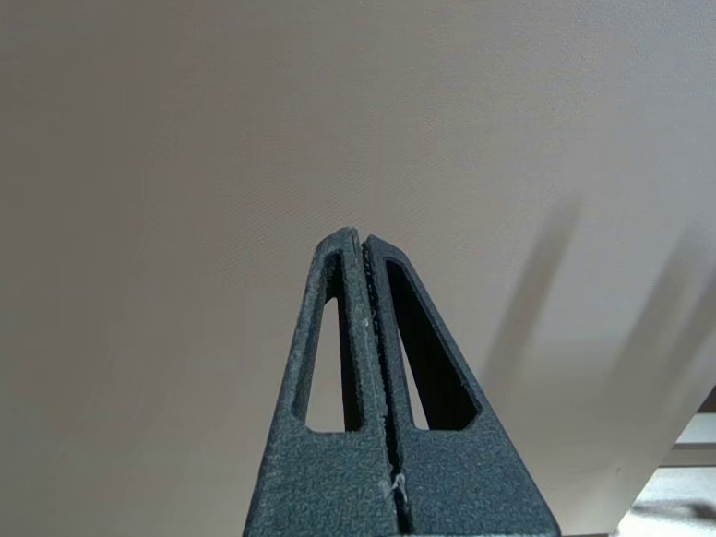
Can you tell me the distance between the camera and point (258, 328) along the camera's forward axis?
515 millimetres

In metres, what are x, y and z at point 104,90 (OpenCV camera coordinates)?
(-0.159, -0.112, 0.366)

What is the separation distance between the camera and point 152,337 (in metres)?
0.51

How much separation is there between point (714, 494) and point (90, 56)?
37.60 inches

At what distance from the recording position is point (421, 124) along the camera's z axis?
15.88 inches

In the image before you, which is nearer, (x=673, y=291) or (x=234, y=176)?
(x=234, y=176)

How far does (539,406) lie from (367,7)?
16.95 inches

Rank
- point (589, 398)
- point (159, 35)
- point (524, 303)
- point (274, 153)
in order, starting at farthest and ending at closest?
point (589, 398) > point (524, 303) > point (274, 153) > point (159, 35)

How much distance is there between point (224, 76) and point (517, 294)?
0.29 metres

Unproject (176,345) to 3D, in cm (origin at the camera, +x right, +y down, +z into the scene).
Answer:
(-16.1, 6.8, 51.9)

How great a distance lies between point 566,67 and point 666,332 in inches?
11.45

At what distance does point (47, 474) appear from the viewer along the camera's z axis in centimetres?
63.7

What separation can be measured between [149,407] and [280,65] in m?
0.37

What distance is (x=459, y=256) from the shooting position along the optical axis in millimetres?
481

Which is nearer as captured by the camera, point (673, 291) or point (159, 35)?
point (159, 35)

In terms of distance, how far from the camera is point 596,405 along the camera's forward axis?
24.66 inches

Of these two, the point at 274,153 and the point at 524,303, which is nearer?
the point at 274,153

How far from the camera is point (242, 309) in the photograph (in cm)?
49.8

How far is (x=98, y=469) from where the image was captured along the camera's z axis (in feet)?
2.09

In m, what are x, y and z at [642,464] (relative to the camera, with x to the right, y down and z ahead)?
(0.322, 0.224, 0.712)

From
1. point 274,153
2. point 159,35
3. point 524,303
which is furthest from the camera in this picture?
point 524,303

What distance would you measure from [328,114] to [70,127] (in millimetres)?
169

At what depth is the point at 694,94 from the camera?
1.337 feet
